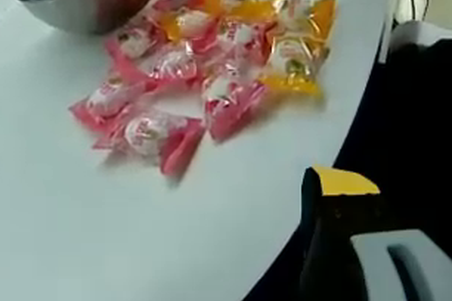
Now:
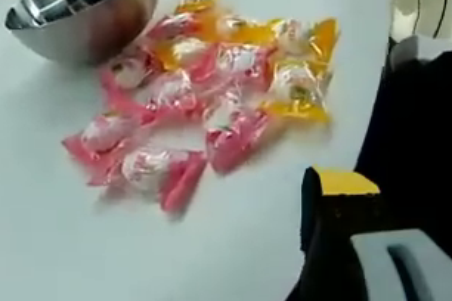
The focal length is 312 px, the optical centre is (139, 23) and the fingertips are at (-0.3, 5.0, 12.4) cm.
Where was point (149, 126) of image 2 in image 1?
[152, 93]
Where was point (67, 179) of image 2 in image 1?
[72, 143]
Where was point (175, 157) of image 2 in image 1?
[174, 123]
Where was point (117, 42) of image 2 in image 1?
[123, 13]
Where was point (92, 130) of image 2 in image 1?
[97, 96]
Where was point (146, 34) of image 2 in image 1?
[152, 5]
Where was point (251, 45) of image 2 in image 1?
[251, 19]
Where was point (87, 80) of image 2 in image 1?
[95, 47]
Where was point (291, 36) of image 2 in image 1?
[291, 12]
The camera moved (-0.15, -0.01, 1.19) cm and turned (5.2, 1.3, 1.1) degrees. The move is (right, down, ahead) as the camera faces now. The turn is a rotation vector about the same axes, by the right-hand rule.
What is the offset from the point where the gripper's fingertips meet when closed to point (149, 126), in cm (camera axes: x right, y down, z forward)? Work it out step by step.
Same point in image 1: (152, 93)
Lens distortion: small
Corrected for the turn = (152, 93) rotated by (-5.2, -1.3, -1.1) degrees = (147, 123)
Disparity in y = 123 - 126 = -3 px, too small to triangulate
Depth ≈ 23.7 cm
Right of the camera ≈ 0.8 cm
Down from the camera ≈ 8.1 cm
Offset = (right, down, depth) - fingertips = (0.8, 8.1, 23.7) - (-0.3, 5.0, 12.4) = (1.1, 3.1, 11.3) cm
Would the fingertips close on that exact spot? no
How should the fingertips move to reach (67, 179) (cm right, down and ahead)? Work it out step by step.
Same point in image 1: (72, 143)
Lens distortion: too large to triangulate
Depth ≈ 22.4 cm
Right of the camera ≈ -5.8 cm
Down from the camera ≈ 12.5 cm
Offset = (right, down, depth) - fingertips = (-5.8, 12.5, 22.4) - (-0.3, 5.0, 12.4) = (-5.5, 7.5, 10.0) cm
Would the fingertips close on that exact spot? no
